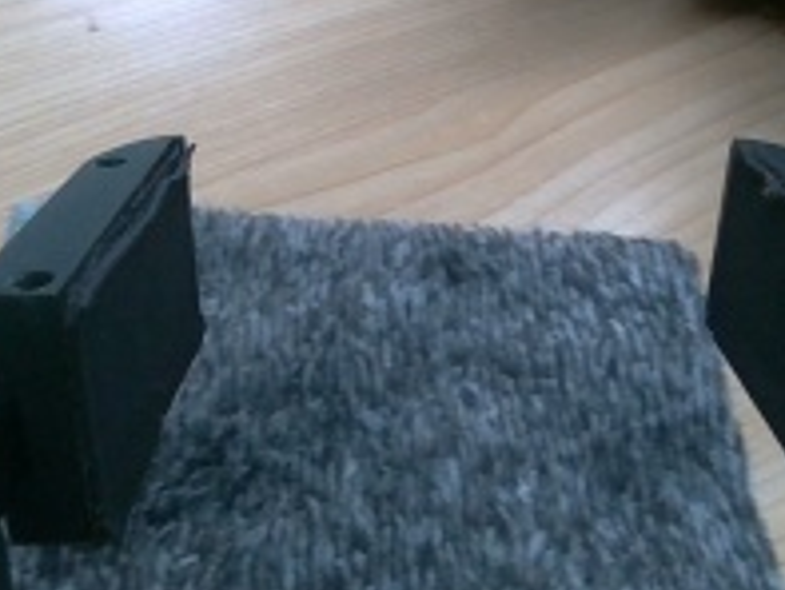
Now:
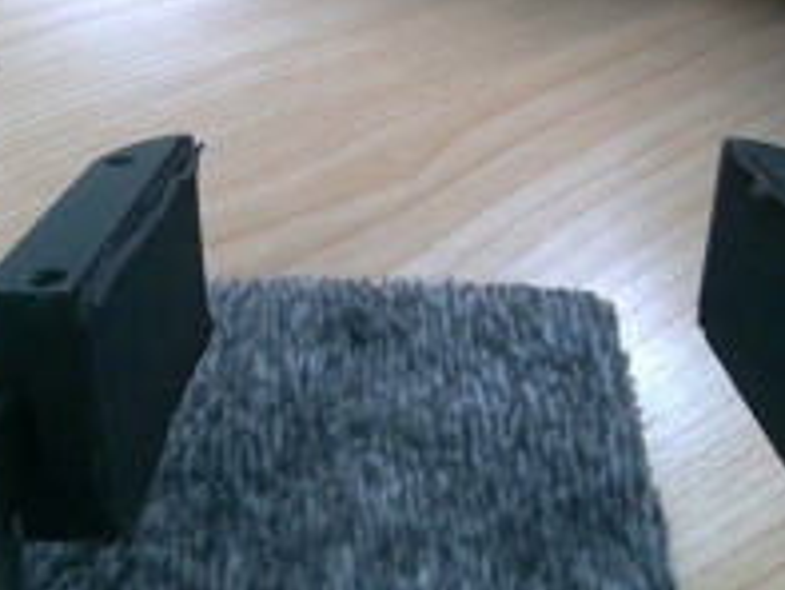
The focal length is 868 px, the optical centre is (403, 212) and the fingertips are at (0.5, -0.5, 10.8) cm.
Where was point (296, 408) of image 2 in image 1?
[403, 335]
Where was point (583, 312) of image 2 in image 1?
[667, 258]
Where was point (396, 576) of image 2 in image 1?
[497, 488]
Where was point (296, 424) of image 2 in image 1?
[403, 349]
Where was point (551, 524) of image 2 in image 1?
[641, 447]
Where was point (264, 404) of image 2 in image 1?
[374, 329]
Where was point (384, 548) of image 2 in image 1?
[486, 462]
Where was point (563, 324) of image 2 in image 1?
[649, 268]
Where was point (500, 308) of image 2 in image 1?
[587, 254]
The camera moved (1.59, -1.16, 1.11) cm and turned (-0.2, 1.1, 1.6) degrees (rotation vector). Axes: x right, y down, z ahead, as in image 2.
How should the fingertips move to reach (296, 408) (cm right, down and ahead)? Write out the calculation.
In image 1: (403, 335)
Lens distortion: small
With the camera's turn undone = (403, 335) rotated by (0.2, -1.1, -1.6) degrees = (390, 332)
Disparity in x = 390 - 296 = 94 px
Pixels from centre = 390 - 403 = -13 px
Depth = (focal length * move right - pixels from centre * move ahead) / disparity = (868 * 1.59 - (-13) * 1.11) / 94 = (1380.12 - (-14.43)) / 94 = 1394.55 / 94 = 14.8 cm
Right of the camera = (x - centre x) * depth / focal length = (296 - 403) * 14.8 / 868 = -1.8 cm
Down from the camera = (y - centre y) * depth / focal length = (408 - 212) * 14.8 / 868 = 3.3 cm
Offset = (right, down, depth) - fingertips = (-1.8, 3.3, 14.8) - (0.5, -0.5, 10.8) = (-2.3, 3.8, 4.0) cm
Between the fingers? no
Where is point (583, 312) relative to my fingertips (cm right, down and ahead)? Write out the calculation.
In image 1: (667, 258)
Lens distortion: small
With the camera's turn undone = (667, 258) rotated by (0.2, -1.1, -1.6) degrees = (650, 248)
Disparity in x = 650 - 583 = 67 px
Pixels from centre = 650 - 403 = 247 px
Depth = (focal length * move right - pixels from centre * move ahead) / disparity = (868 * 1.59 - 247 * 1.11) / 67 = (1380.12 - 274.17) / 67 = 1105.95 / 67 = 16.5 cm
Right of the camera = (x - centre x) * depth / focal length = (583 - 403) * 16.5 / 868 = 3.4 cm
Down from the camera = (y - centre y) * depth / focal length = (312 - 212) * 16.5 / 868 = 1.9 cm
Offset = (right, down, depth) - fingertips = (3.4, 1.9, 16.5) - (0.5, -0.5, 10.8) = (2.9, 2.4, 5.7) cm
Between the fingers? no
